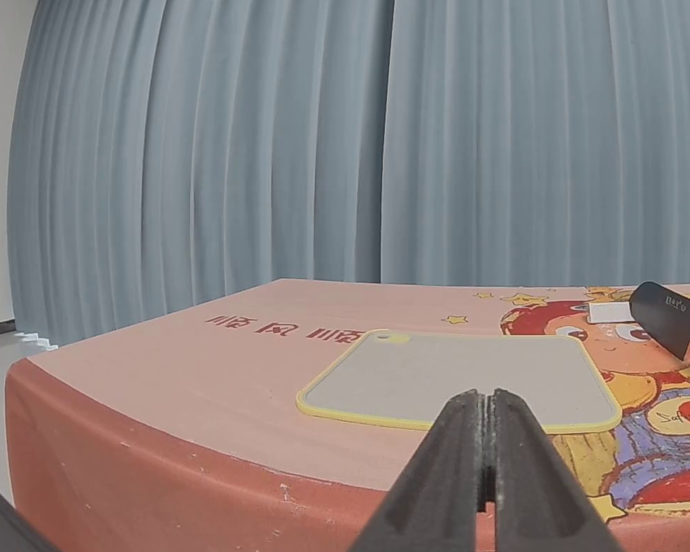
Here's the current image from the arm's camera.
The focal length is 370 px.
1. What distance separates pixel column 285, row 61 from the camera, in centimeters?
~130.8 cm.
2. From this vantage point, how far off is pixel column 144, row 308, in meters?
~1.778 m.
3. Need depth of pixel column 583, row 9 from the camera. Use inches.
~33.6 in.
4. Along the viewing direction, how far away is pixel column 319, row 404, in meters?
~0.295 m.
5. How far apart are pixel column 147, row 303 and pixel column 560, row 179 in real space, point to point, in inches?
~72.8 in.
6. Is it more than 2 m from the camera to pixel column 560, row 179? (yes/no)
No.
